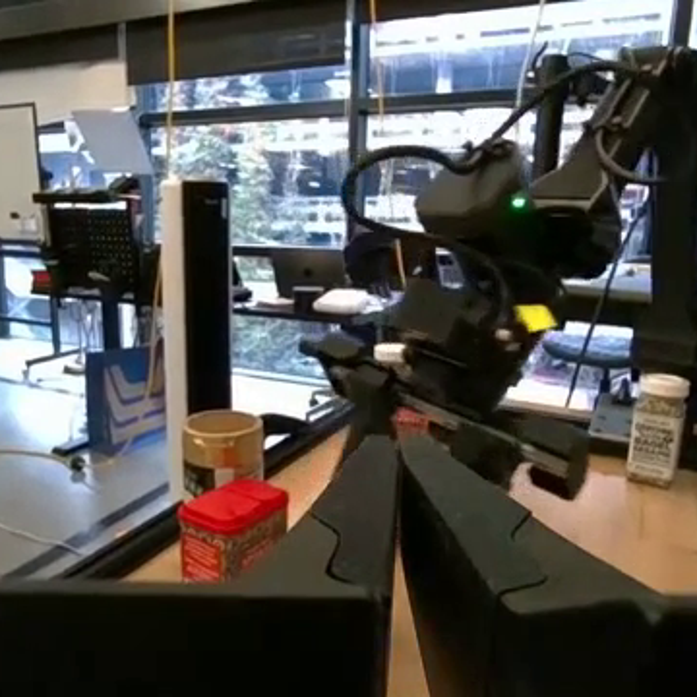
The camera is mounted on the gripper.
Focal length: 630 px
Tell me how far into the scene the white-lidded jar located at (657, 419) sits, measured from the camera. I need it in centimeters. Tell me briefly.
Looks like 62.3 cm.
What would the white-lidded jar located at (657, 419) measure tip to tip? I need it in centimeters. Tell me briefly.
11.1 cm, roughly.
